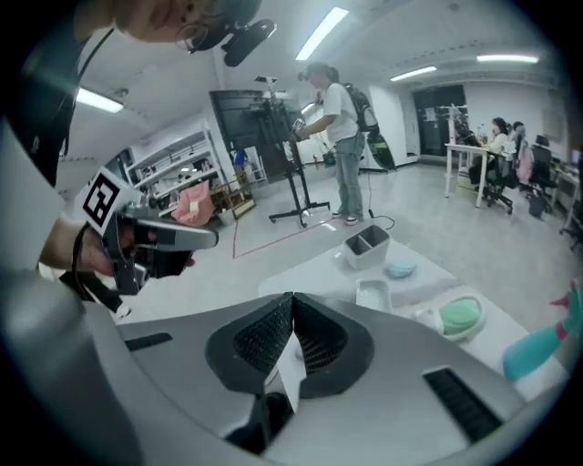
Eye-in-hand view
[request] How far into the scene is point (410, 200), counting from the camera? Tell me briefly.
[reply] Around 1.5 m.
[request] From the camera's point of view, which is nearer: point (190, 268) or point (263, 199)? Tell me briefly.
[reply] Point (190, 268), I think.
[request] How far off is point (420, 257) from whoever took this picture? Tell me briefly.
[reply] The camera is 0.3 m from point (420, 257).
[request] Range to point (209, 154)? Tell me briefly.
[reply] It's 2.5 m away.
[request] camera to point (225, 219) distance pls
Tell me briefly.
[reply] Approximately 2.3 m.
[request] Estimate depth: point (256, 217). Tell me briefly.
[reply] Somewhere near 2.4 m.
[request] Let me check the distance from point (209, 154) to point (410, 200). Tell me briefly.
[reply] Around 3.7 m, point to point.
